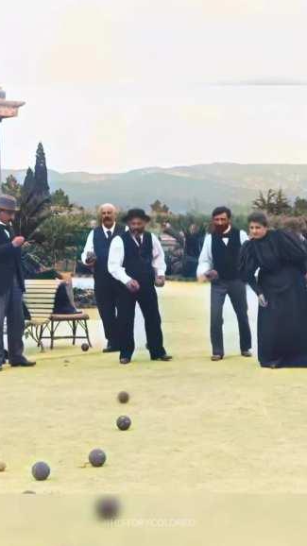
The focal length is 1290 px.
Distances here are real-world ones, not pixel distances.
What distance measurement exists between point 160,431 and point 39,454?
1.14 m

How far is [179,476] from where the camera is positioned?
6.99 metres

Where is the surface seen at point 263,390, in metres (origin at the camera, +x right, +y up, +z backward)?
(0.91, -0.98, -10.73)

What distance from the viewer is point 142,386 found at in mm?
11121

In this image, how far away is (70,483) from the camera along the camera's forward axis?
22.5ft

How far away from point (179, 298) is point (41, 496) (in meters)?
17.8

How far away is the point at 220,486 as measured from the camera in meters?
6.68

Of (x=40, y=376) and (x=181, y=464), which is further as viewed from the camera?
(x=40, y=376)

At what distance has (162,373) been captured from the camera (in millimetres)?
12161

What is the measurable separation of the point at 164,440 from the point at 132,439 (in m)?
0.21

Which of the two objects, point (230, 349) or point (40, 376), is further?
point (230, 349)

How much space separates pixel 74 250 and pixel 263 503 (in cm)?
2249

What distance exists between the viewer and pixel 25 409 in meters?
9.73

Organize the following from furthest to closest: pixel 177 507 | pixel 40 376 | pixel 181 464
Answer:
pixel 40 376 → pixel 181 464 → pixel 177 507

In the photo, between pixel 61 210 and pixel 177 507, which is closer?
pixel 177 507

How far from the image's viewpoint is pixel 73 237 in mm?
26725

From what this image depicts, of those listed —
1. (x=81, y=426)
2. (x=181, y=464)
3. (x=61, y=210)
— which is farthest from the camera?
(x=61, y=210)

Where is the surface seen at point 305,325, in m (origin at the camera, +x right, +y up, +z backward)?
(1.51, -0.52, -12.80)

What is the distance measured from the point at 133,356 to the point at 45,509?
25.7ft

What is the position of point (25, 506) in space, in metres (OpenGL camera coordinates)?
(-0.62, -1.12, -6.16)

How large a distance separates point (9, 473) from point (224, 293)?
6.55 meters

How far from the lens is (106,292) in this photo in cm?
1427

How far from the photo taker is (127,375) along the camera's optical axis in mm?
12019
